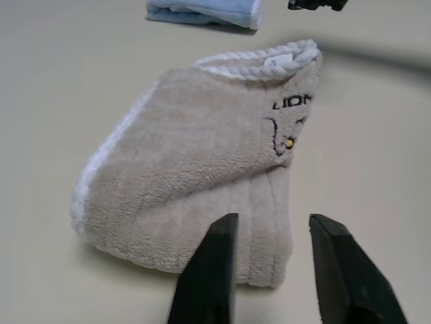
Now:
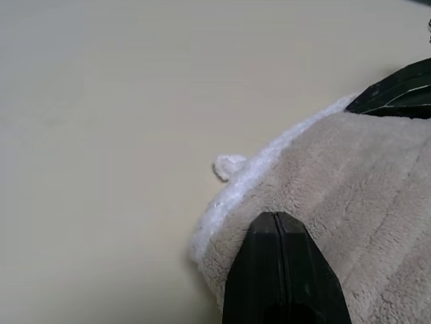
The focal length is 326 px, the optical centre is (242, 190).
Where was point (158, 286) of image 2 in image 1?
[40, 263]
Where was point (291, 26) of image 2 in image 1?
[109, 75]
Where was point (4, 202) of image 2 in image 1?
out of view
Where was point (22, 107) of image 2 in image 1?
out of view
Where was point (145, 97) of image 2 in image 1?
[2, 155]
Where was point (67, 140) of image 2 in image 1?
out of view
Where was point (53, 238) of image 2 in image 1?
out of view
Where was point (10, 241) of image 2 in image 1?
out of view
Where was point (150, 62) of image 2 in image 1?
out of view
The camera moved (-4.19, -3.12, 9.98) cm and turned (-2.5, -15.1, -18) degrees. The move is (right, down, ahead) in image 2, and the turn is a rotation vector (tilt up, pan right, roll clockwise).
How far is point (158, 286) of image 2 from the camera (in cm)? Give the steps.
In image 1: (40, 263)
Lens distortion: small
Without the rotation = (40, 263) rotated by (2.5, 15.1, 18) degrees = (135, 195)
Disparity in y = 195 - 286 = -91 px
Pixels from centre = 195 - 190 = 5 px
Depth = (focal length · move down - pixels from centre · move ahead) / disparity = (326 · (-3.12) - 5 · 9.98) / (-91) = (-1017.12 - 49.9) / (-91) = -1067.02 / (-91) = 11.7 cm
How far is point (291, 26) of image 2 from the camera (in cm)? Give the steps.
In image 1: (109, 75)
Lens distortion: small
Without the rotation = (109, 75) rotated by (2.5, 15.1, 18) degrees = (240, 44)
Disparity in x = 240 - 291 = -51 px
Pixels from centre = 240 - 242 = -2 px
Depth = (focal length · move right - pixels from centre · move ahead) / disparity = (326 · (-4.19) - (-2) · 9.98) / (-51) = (-1365.94 - (-19.96)) / (-51) = -1345.98 / (-51) = 26.4 cm
